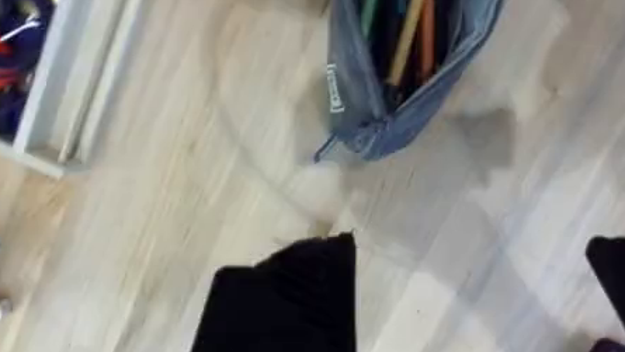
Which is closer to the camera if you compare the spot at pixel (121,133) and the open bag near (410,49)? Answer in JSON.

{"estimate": "open bag near (410,49)"}

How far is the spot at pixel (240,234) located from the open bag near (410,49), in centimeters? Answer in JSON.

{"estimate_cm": 22.7}

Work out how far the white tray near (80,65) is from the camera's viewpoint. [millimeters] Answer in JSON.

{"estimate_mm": 456}

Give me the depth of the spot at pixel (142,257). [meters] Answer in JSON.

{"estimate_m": 0.498}

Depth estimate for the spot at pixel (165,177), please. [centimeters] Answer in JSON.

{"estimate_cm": 48.1}

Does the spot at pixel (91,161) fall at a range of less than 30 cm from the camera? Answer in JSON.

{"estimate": false}

